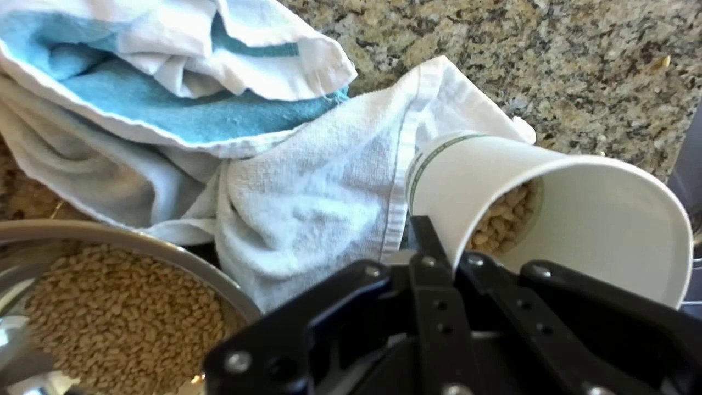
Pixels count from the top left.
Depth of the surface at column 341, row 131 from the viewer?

25.3 centimeters

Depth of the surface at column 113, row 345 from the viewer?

33.1 centimeters

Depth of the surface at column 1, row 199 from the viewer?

28.9 centimeters

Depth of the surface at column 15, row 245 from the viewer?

26.8 centimeters

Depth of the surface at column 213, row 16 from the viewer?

23.0 centimeters

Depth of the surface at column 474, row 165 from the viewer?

15.5 centimeters

